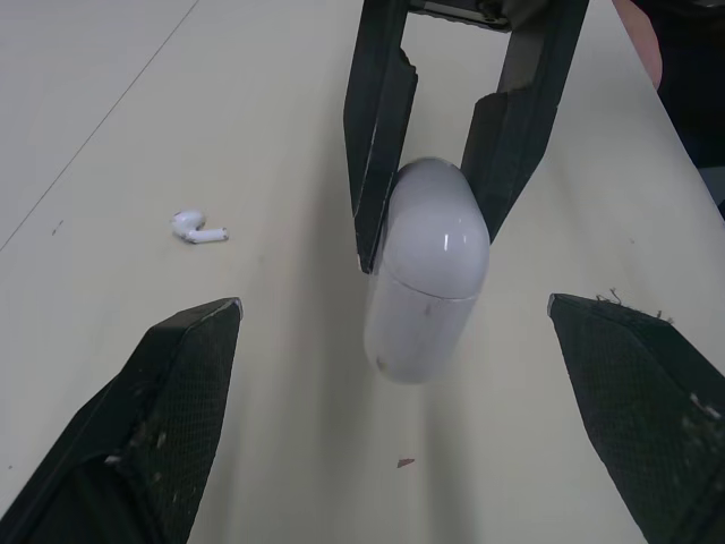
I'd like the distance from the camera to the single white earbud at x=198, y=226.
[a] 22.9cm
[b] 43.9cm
[a]
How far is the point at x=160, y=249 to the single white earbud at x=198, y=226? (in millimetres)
22mm.
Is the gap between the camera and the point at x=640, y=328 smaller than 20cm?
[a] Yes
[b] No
[a]
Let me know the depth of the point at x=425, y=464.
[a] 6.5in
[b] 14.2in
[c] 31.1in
[a]
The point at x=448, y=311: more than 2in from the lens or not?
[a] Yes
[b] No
[a]
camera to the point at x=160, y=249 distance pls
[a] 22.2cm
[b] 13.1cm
[a]
